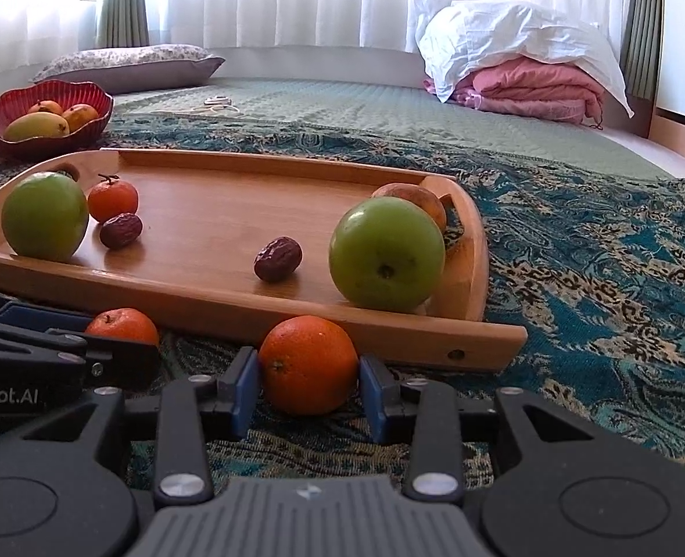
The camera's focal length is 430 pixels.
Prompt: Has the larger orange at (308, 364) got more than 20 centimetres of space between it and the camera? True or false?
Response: False

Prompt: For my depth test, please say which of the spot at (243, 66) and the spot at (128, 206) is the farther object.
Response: The farther one is the spot at (243, 66).

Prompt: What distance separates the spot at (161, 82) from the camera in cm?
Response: That's 127.6 centimetres.

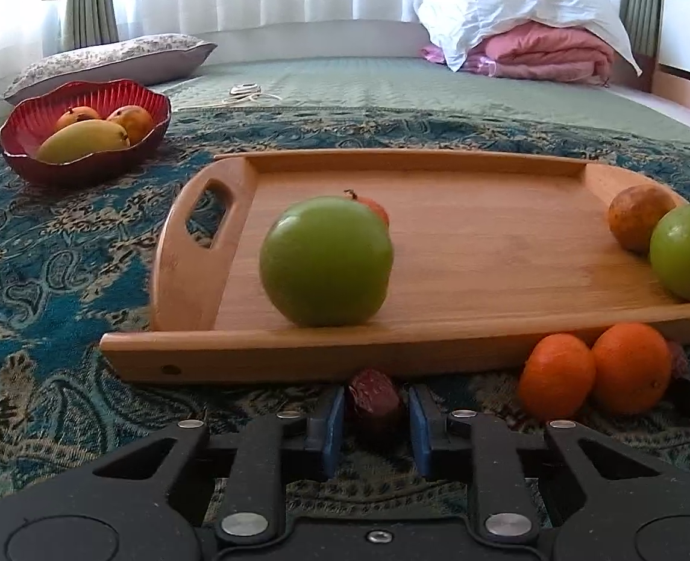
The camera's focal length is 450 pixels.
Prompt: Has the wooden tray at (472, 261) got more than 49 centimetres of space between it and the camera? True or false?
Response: False

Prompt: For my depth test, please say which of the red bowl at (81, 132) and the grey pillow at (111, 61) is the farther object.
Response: The farther one is the grey pillow.

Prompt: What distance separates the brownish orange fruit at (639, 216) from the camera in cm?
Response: That's 25.1 centimetres.

